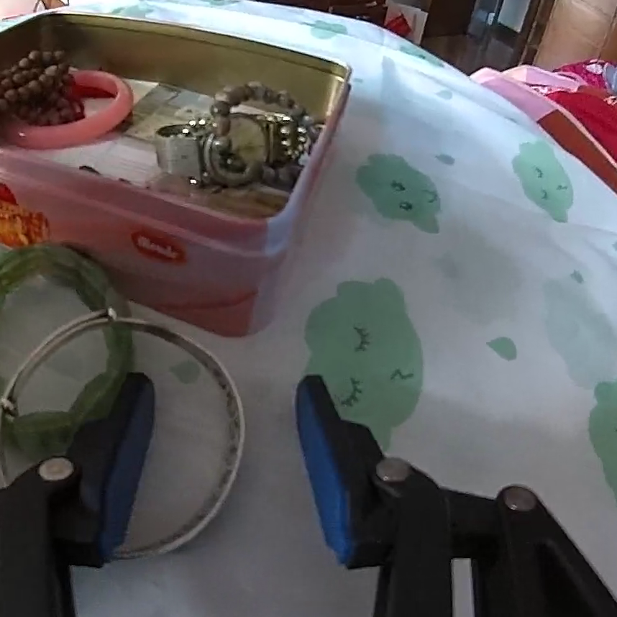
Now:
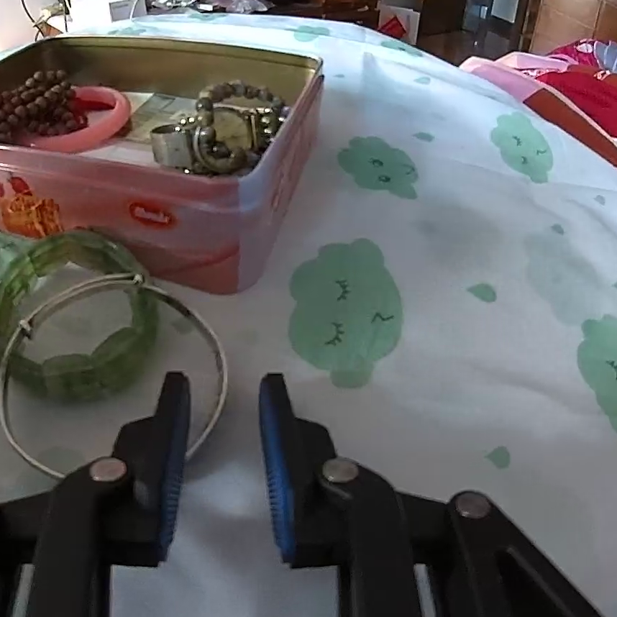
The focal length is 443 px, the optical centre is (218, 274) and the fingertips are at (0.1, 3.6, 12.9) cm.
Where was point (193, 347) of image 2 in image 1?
[200, 395]
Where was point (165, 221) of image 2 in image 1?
[173, 257]
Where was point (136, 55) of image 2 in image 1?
[142, 40]
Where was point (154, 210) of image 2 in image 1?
[162, 243]
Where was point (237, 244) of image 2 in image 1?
[255, 288]
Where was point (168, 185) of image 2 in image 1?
[180, 215]
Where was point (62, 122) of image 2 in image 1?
[56, 110]
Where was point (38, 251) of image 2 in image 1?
[7, 265]
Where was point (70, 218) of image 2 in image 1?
[60, 235]
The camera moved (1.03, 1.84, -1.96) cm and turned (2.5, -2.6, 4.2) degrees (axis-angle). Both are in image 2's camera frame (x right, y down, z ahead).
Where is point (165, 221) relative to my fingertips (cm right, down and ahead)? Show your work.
Match in image 1: (173, 257)
Lens distortion: small
With the camera's turn undone = (173, 257) rotated by (-2.5, 2.6, -4.2) degrees = (193, 279)
Parallax in y = 279 − 221 = 58 px
Pixels from centre = 279 − 274 = 5 px
Depth = (focal length × move down − pixels from centre × move ahead) / parallax = (443 × 1.84 − 5 × (-1.96)) / 58 = (815.12 − (-9.8)) / 58 = 824.92 / 58 = 14.2 cm
Right of the camera = (x − centre x) × depth / focal length = (165 − 218) × 14.2 / 443 = -1.7 cm
Down from the camera = (y − centre y) × depth / focal length = (221 − 274) × 14.2 / 443 = -1.7 cm
From the fingertips = (right, down, depth) − fingertips = (-1.7, -1.7, 14.2) − (0.1, 3.6, 12.9) = (-1.8, -5.3, 1.3) cm
Between the fingers? no
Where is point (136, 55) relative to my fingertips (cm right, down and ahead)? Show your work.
Match in image 1: (142, 40)
Lens distortion: noticeable, but triangulation still works here
With the camera's turn undone = (142, 40) rotated by (-2.5, 2.6, -4.2) degrees = (148, 71)
Parallax in y = 71 − 55 = 16 px
Pixels from centre = 71 − 274 = -203 px
Depth = (focal length × move down − pixels from centre × move ahead) / parallax = (443 × 1.84 − (-203) × (-1.96)) / 16 = (815.12 − 397.88) / 16 = 417.24 / 16 = 26.1 cm
Right of the camera ≈ -5.4 cm
Down from the camera ≈ -14.3 cm
From the fingertips = (right, down, depth) − fingertips = (-5.4, -14.3, 26.1) − (0.1, 3.6, 12.9) = (-5.5, -17.9, 13.2) cm
Between the fingers? no
